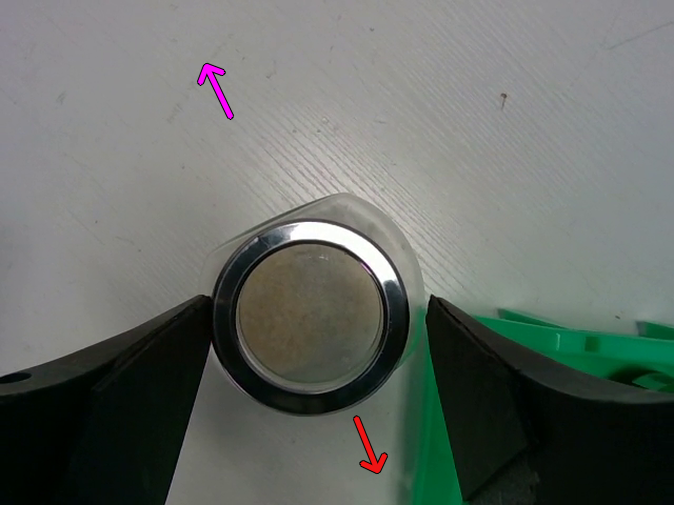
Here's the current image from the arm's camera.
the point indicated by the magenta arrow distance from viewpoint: 23.7 centimetres
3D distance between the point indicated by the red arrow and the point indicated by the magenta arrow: 25.9 centimetres
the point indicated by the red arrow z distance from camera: 24.6 centimetres
